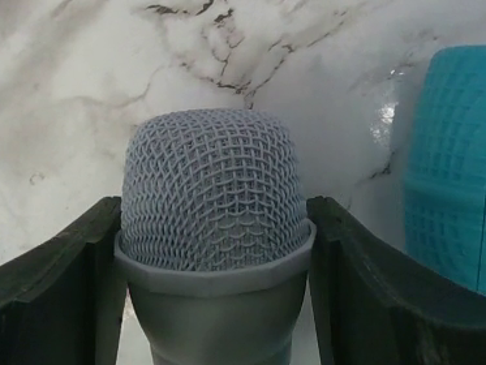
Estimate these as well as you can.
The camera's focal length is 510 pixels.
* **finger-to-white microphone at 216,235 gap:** 1.5 inches
